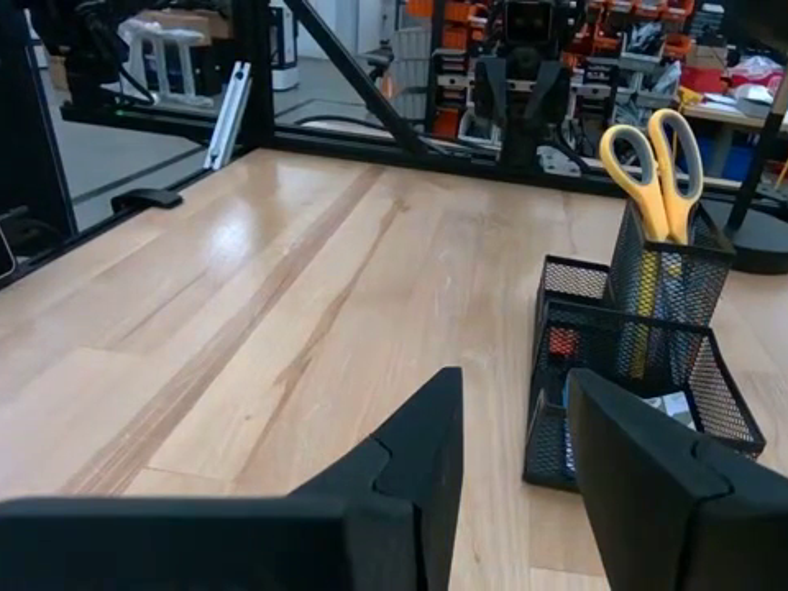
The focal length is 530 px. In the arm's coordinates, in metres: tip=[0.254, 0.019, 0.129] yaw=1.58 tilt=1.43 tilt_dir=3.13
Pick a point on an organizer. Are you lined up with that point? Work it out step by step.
Organizer: pixel (583, 330)
Spot straight below the gripper: below the image
Offset right in the image: about 0.079 m
Offset up in the image: about 0.195 m
Image right, in the arm's axes = (cos(yaw), sin(yaw)) = (cos(1.58), sin(1.58)) = (-0.009, 1.000)
Image up, in the arm's axes = (-sin(yaw), cos(yaw)) = (-1.000, -0.009)
Move = offset right * image right + offset up * image up = 0.079 * (-0.009, 1.000) + 0.195 * (-1.000, -0.009) = (-0.196, 0.077) m
New position = tip + move = (0.254, 0.019) + (-0.196, 0.077) = (0.058, 0.096) m
Distance to move = sqrt((-0.196)^2 + 0.077^2) = 0.211 m
Lined up (within 0.02 m)? 0.211 >= 0.02, so no
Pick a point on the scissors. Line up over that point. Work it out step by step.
Scissors: pixel (664, 204)
Spot straight below the gripper: below the image
Offset right in the image: about 0.117 m
Offset up in the image: about 0.220 m
Image right, in the arm's axes = (cos(yaw), sin(yaw)) = (cos(1.58), sin(1.58)) = (-0.009, 1.000)
Image up, in the arm's axes = (-sin(yaw), cos(yaw)) = (-1.000, -0.009)
Move = offset right * image right + offset up * image up = 0.117 * (-0.009, 1.000) + 0.220 * (-1.000, -0.009) = (-0.221, 0.115) m
New position = tip + move = (0.254, 0.019) + (-0.221, 0.115) = (0.033, 0.134) m
Distance to move = sqrt((-0.221)^2 + 0.115^2) = 0.249 m
Already lined up (within 0.02 m)? 0.249 >= 0.02, so no
